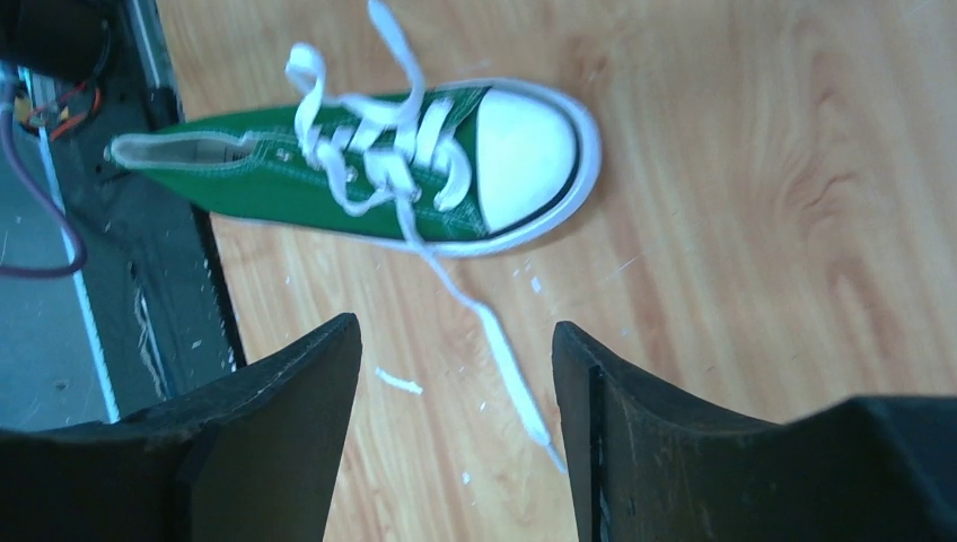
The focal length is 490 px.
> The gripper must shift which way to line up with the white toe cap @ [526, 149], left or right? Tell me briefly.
Looks like right.
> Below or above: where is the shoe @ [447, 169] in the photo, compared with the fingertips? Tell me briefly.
In the photo, the shoe @ [447, 169] is above the fingertips.
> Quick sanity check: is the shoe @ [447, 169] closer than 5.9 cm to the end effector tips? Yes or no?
no
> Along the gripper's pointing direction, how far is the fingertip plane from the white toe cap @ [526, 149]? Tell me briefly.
10.9 cm or so.
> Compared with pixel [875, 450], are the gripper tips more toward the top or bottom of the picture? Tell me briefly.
The gripper tips are nearer the top of the picture than pixel [875, 450].
